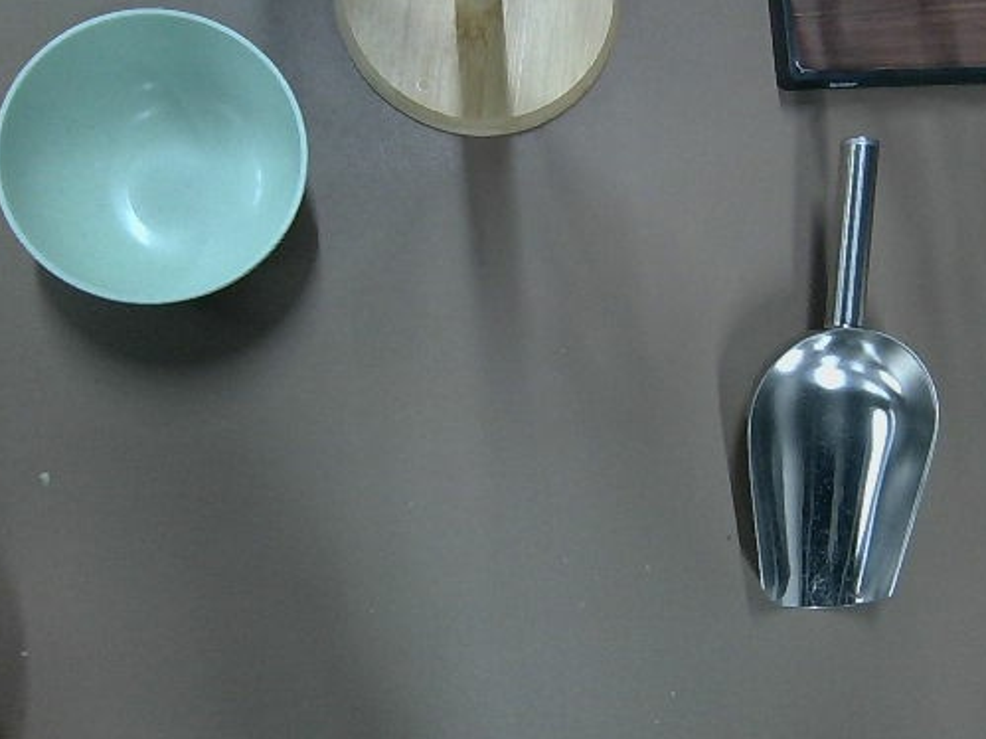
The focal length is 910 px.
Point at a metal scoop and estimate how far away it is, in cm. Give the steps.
Pixel: (842, 417)
Edges: (777, 359), (936, 399)
Span in pixels = √((936 − 777)² + (399 − 359)²) = 164 px
Physical span ≈ 8.3 cm
Distance = focal length × physical span / span in pixels = 910 × 8.3 / 164 = 46.1 cm
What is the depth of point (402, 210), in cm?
47.2
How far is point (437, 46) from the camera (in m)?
0.47
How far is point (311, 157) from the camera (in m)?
0.47
